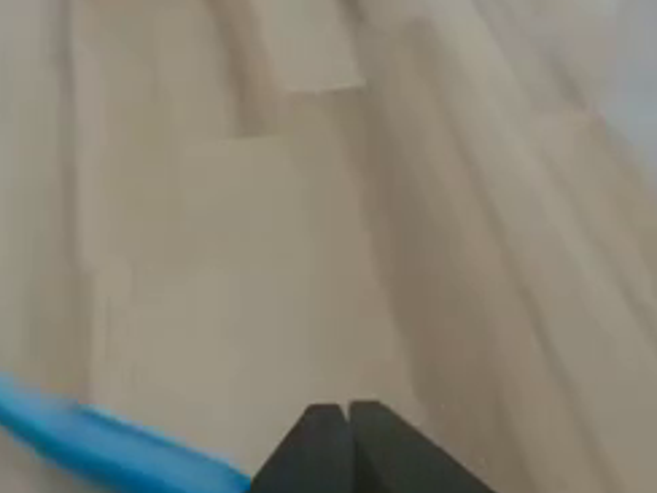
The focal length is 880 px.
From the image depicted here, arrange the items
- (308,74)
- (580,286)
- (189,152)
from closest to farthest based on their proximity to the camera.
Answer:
(580,286)
(189,152)
(308,74)

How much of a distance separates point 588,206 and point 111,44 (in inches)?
9.24

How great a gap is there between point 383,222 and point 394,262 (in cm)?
2.2

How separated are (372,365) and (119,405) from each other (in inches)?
3.44

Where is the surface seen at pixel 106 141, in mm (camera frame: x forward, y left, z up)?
(375, 97, 45)

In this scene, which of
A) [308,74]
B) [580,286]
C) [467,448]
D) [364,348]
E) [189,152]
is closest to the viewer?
[467,448]

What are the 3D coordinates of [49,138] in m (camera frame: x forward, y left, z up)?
(0.375, 0.122, 0.047)

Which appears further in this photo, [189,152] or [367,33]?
[367,33]

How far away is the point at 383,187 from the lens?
0.36m

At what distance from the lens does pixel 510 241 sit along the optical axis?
0.35 meters

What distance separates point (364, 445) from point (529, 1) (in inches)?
16.34

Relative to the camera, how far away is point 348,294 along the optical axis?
32.3 cm

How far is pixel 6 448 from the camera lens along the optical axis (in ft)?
0.89

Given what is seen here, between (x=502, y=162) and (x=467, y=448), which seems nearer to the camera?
(x=467, y=448)

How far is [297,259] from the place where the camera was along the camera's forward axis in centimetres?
33.3

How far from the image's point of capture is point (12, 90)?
0.40m

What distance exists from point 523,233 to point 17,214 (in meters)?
0.20

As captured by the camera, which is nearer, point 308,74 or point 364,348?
point 364,348

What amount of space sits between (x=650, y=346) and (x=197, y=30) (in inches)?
10.14

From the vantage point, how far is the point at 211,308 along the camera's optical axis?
31.5 cm

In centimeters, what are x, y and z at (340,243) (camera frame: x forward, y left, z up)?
(34.1, -0.4, 0.1)

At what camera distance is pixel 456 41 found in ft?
1.44

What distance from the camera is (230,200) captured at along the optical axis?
0.35m
